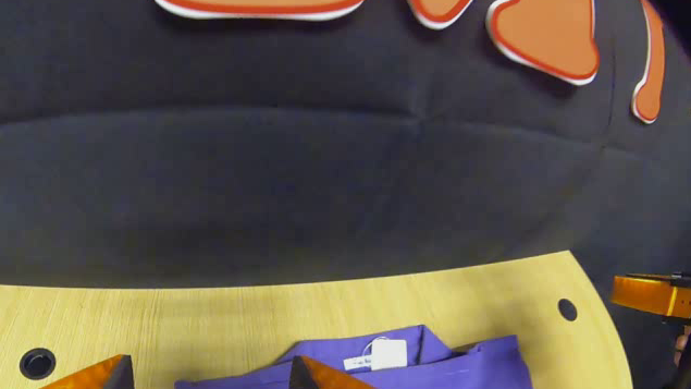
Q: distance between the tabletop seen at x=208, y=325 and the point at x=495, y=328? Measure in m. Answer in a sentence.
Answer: The point at x=495, y=328 lies at a distance from the tabletop seen at x=208, y=325 of about 0.43 m.
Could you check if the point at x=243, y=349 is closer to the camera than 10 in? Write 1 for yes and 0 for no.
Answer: 0
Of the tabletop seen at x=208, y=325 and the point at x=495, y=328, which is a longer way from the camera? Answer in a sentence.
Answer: For the tabletop seen at x=208, y=325 versus the point at x=495, y=328, the deeper object is the point at x=495, y=328.
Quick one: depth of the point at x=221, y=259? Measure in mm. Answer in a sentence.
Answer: From where the picture was taken, the point at x=221, y=259 is about 372 mm away.
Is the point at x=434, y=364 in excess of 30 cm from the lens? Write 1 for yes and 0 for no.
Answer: 1
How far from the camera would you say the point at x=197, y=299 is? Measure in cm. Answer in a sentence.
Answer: In this image, the depth of the point at x=197, y=299 is roughly 40 cm.
